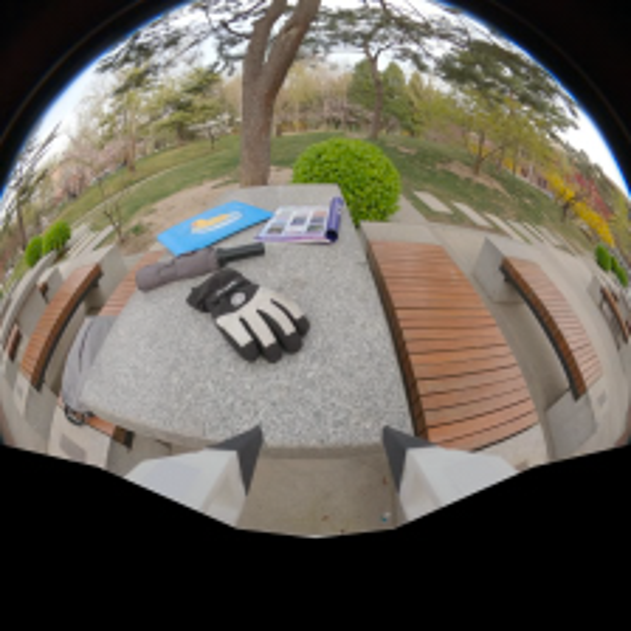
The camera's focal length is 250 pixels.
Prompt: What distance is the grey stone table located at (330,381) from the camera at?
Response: The camera's distance to the grey stone table located at (330,381) comes out to 33.6 centimetres.

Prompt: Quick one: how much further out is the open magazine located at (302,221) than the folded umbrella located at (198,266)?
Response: The open magazine located at (302,221) is more remote from the camera than the folded umbrella located at (198,266) by 21.5 centimetres.

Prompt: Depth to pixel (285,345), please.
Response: Relative to the camera, pixel (285,345) sits at a depth of 35.9 centimetres.

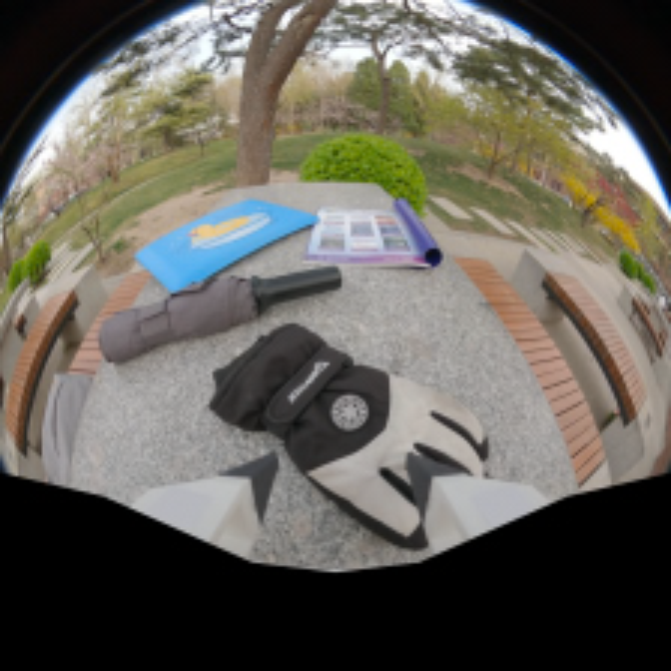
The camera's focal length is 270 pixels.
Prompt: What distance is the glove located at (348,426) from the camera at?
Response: The camera's distance to the glove located at (348,426) comes out to 18.0 centimetres.

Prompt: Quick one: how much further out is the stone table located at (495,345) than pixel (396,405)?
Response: The stone table located at (495,345) is more remote from the camera than pixel (396,405) by 11.2 centimetres.

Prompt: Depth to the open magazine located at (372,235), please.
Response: Relative to the camera, the open magazine located at (372,235) sits at a depth of 48.1 centimetres.

